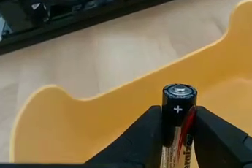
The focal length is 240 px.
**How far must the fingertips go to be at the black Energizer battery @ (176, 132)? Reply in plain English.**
1.4 centimeters, roughly.

